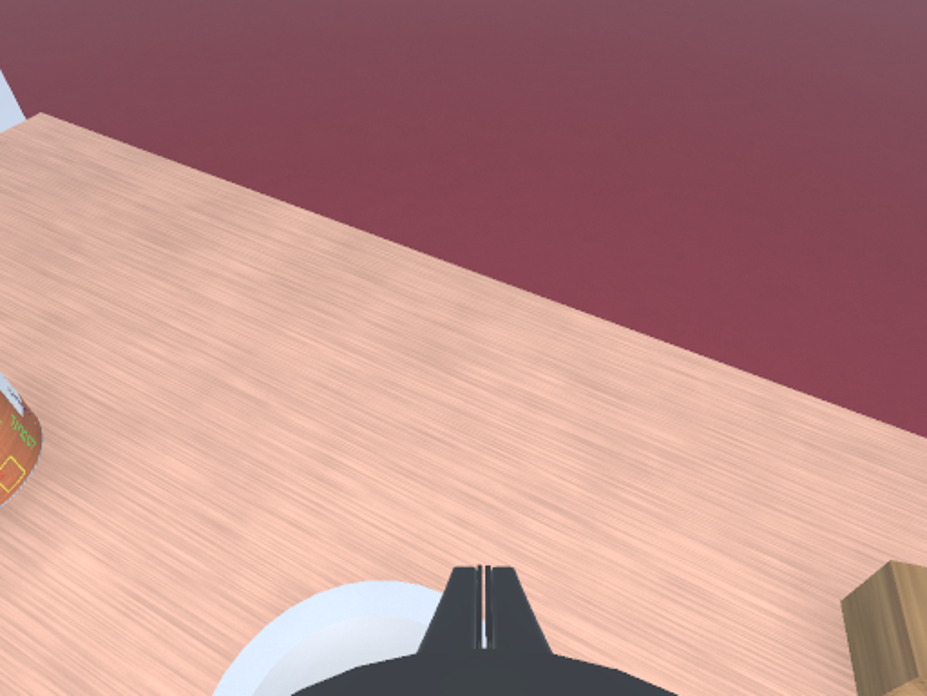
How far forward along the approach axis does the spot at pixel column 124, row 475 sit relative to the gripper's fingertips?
13.2 centimeters
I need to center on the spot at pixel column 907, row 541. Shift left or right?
right
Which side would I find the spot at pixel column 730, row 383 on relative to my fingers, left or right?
right
